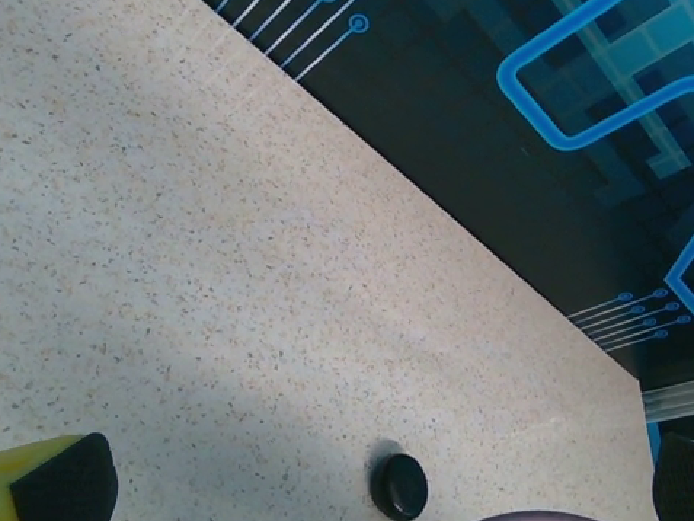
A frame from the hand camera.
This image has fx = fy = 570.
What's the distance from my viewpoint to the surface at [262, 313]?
~41.3 cm.

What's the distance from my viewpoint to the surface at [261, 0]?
~49.5 cm.

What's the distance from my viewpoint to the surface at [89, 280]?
~33.5 cm.

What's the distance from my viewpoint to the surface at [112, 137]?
~38.2 cm.

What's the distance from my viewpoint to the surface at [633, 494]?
~72.8 cm.

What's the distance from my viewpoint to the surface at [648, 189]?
~59.2 cm.

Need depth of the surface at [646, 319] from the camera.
~76.3 cm.

